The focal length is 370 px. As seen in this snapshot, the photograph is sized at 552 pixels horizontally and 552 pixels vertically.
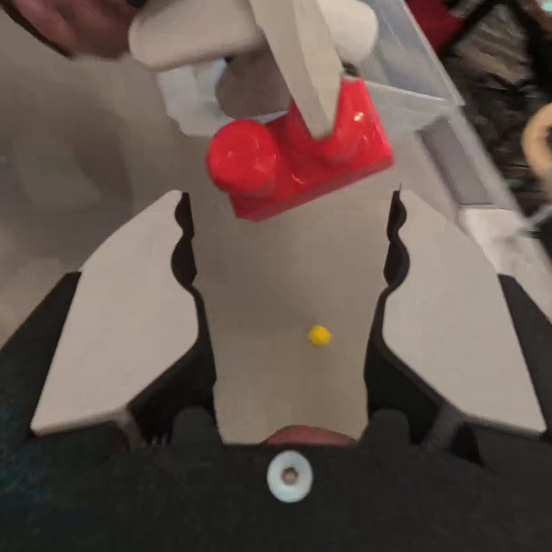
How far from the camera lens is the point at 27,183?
0.755 feet

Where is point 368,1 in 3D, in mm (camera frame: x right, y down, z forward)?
(119, -354, 416)

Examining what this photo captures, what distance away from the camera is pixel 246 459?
5.6cm

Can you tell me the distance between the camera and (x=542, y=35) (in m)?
1.84

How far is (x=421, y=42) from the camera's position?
376 millimetres

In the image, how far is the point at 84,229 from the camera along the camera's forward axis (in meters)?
0.24

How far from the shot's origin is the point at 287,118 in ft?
0.38

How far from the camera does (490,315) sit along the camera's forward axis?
0.255 feet

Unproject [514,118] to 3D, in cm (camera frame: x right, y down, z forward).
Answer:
(187.9, -125.3, 263.1)

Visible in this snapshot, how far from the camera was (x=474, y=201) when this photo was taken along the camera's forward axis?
50.7cm

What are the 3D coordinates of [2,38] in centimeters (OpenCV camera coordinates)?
(-19.1, -16.9, 24.7)

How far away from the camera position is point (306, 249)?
12.74 inches

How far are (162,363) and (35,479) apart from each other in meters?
0.02

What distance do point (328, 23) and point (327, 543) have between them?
0.45 meters
